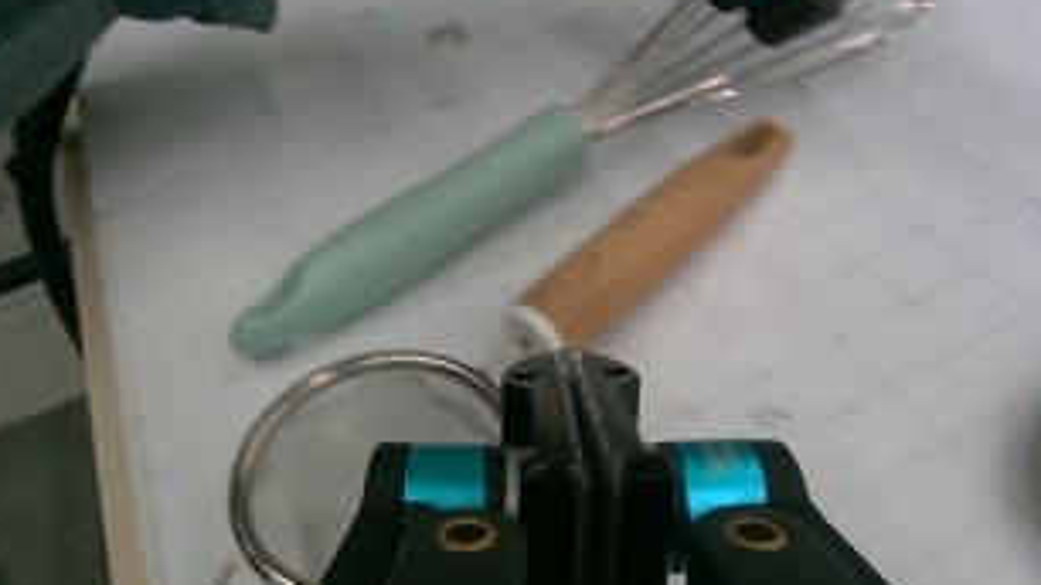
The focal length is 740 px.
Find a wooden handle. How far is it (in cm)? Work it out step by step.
Location: (603, 277)
Endpoints: (640, 200), (688, 258)
Size in pixels = sqrt((688 - 640)**2 + (258 - 200)**2) = 75 px
Physical size ~ 2.1 cm
Depth = focal length * physical size / size in pixels = 740 * 2.1 / 75 = 20.7 cm
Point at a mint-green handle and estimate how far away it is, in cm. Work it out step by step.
Location: (399, 243)
Endpoints: (240, 347), (577, 122)
Size in pixels = sqrt((577 - 240)**2 + (347 - 122)**2) = 405 px
Physical size ~ 13.0 cm
Depth = focal length * physical size / size in pixels = 740 * 13.0 / 405 = 23.8 cm
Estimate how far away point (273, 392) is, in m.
0.224
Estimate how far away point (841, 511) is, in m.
0.172
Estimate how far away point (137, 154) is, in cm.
32.0
